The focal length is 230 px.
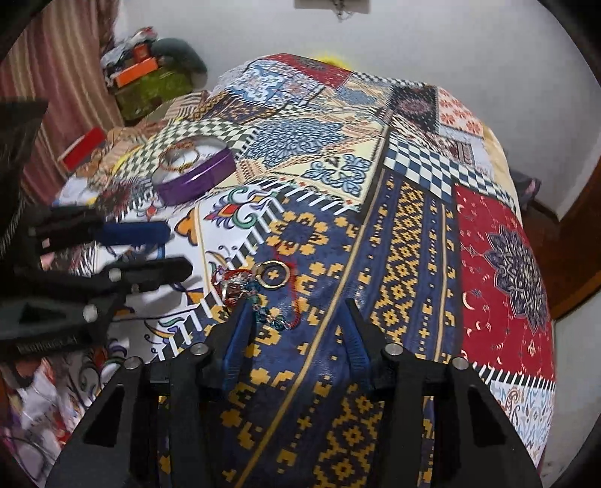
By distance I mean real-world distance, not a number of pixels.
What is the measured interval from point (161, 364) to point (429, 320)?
0.472ft

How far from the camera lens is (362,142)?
0.718 ft

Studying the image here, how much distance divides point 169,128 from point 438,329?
497 millimetres

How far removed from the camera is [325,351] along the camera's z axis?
0.103 metres

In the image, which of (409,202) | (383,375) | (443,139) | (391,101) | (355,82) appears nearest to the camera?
(383,375)

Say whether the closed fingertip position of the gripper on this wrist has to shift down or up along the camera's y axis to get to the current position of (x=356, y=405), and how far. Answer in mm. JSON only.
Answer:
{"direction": "down", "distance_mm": 36}

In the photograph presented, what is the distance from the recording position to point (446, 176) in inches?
8.47

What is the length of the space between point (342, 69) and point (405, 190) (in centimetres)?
69.7

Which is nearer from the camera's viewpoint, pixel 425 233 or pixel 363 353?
pixel 363 353

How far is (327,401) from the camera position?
0.085m

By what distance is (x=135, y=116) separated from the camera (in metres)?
1.201

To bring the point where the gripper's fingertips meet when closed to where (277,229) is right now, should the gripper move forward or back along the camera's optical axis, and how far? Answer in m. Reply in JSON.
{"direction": "forward", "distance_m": 0.034}

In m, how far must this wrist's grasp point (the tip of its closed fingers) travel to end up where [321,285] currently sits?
0.022

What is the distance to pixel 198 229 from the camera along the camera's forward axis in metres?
0.165

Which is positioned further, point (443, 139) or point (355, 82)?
point (355, 82)

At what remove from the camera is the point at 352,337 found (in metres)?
0.092

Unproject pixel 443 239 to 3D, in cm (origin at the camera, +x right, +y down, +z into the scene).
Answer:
(12.9, -0.7, 16.8)

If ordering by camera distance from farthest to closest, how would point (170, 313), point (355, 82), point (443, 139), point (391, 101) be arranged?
point (355, 82) > point (391, 101) > point (443, 139) > point (170, 313)

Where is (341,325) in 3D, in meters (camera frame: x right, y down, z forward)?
(0.024, 0.038, 0.109)

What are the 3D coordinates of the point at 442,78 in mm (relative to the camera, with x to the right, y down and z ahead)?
(836, -951, 827)

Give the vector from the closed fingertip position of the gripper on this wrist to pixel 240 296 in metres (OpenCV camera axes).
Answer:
(-0.031, -0.009, 0.000)

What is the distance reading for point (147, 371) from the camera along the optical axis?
65 mm

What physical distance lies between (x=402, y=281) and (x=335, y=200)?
8.1cm

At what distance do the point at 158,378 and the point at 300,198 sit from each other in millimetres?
153

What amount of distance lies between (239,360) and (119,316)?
0.297 feet

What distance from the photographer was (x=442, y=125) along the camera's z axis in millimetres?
427

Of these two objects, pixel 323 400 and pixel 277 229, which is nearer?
pixel 323 400
